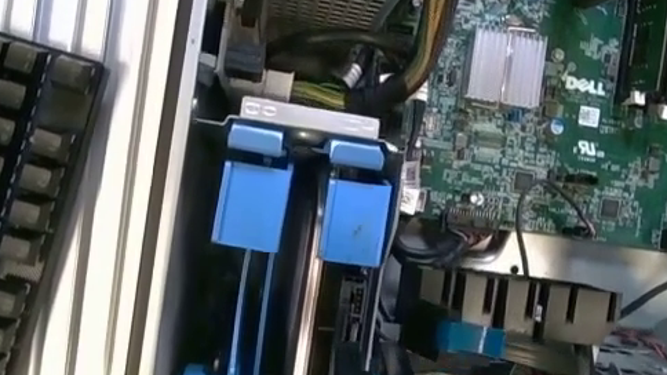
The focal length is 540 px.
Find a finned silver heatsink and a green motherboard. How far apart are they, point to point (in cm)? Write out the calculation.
Finned silver heatsink: pixel (509, 58), depth ≈ 31.4 cm
Green motherboard: pixel (634, 164), depth ≈ 33.5 cm
Offset in the image plane ≈ 10.5 cm
Depth offset = 33.5 - 31.4 = 2.1 cm
Distance = √(offset in the image plane² + depth offset²) = √(10.5² + 2.1²) = 10.7 cm
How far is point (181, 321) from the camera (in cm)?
23.0
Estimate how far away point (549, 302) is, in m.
0.250
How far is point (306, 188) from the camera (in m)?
0.200
